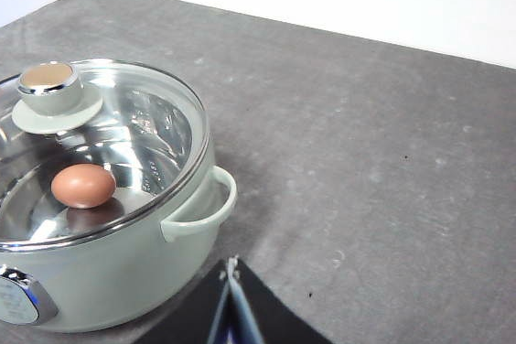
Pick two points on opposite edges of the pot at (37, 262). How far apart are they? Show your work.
Real span ≈ 26.1 cm
Opposite edges: (82, 61), (86, 330)
Span in pixels = √((86 - 82)² + (330 - 61)²) = 269 px
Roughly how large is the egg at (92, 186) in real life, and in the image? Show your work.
Real span ≈ 5.8 cm
Opposite edges: (51, 186), (115, 186)
Span in pixels = 115 - 51 = 64 px
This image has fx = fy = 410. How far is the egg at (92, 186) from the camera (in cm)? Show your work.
Depth = focal length · real span / span in pixels = 410 · 5.8 / 64 = 37.2 cm
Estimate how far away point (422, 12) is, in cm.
66.8
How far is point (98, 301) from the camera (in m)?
0.32
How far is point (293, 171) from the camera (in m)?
0.51
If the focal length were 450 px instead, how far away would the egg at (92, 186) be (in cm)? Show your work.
Depth = focal length · real span / span in pixels = 450 · 5.8 / 64 = 40.8 cm
